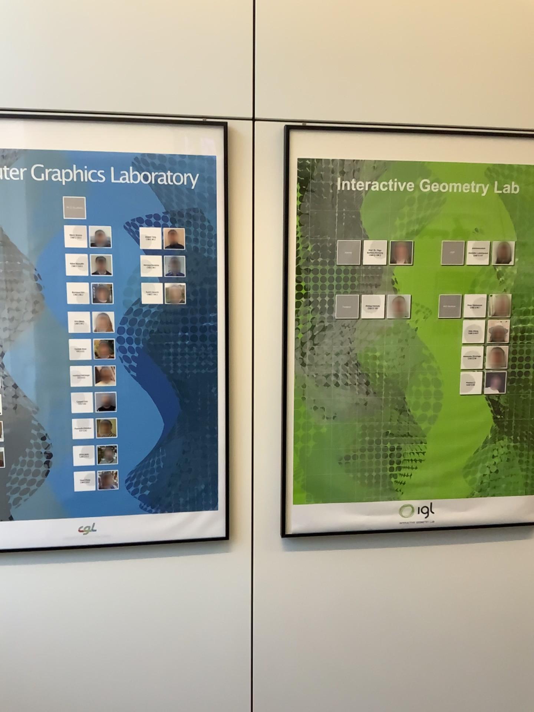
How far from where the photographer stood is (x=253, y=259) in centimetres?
184

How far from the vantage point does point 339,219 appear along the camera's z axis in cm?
183

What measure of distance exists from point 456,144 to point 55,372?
142cm

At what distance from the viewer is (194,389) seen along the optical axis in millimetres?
1839

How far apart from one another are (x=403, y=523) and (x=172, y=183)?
1321 mm

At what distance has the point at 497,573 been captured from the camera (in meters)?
2.09

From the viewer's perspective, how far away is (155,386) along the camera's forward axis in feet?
5.99

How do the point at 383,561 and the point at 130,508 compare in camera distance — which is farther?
the point at 383,561

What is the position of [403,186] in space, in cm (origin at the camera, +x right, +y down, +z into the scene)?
(43, -50, 184)

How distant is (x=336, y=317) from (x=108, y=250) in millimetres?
722

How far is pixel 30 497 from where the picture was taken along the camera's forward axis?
72.0 inches

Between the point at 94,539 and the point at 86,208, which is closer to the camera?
the point at 86,208

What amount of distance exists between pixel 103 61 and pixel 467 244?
1.23 m

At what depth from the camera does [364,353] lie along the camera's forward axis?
6.22 ft

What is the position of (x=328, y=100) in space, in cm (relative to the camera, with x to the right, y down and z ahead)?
(19, -75, 180)

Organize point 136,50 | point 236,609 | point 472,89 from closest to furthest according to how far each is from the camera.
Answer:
point 136,50, point 472,89, point 236,609

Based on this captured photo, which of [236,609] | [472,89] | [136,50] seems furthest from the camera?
[236,609]

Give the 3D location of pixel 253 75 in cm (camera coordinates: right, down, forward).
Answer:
(-4, -81, 176)

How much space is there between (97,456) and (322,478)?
72 cm

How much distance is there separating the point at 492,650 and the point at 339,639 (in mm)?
572

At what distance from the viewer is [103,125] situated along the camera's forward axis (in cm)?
172

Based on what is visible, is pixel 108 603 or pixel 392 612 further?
pixel 392 612

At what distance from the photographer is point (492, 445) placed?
199 cm
